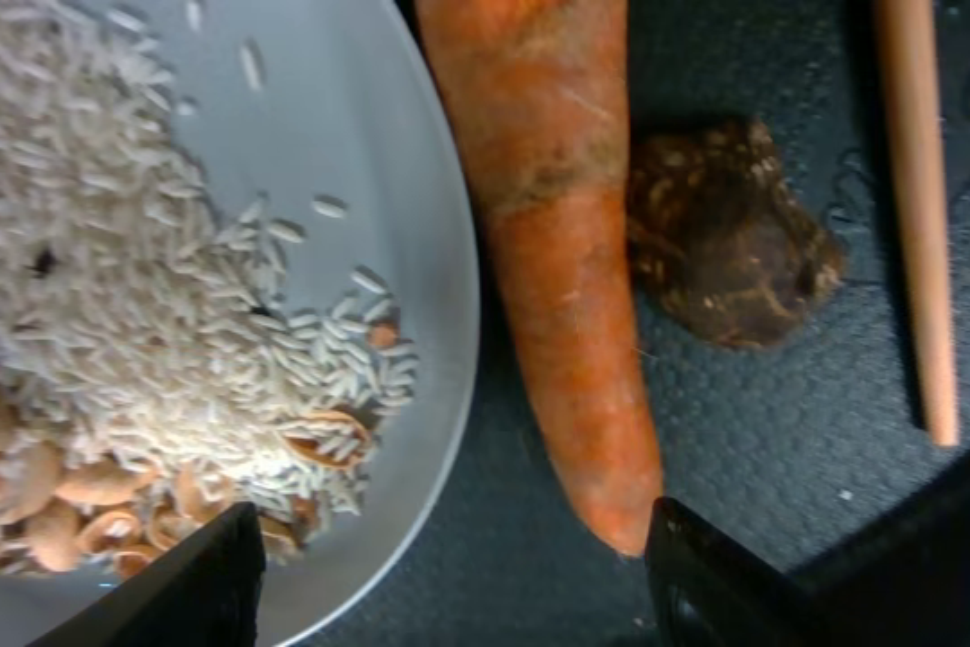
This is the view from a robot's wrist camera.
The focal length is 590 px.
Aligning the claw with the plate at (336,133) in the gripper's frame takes 0.023 m left and 0.056 m up.
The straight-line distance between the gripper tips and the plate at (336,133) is 0.076 m.
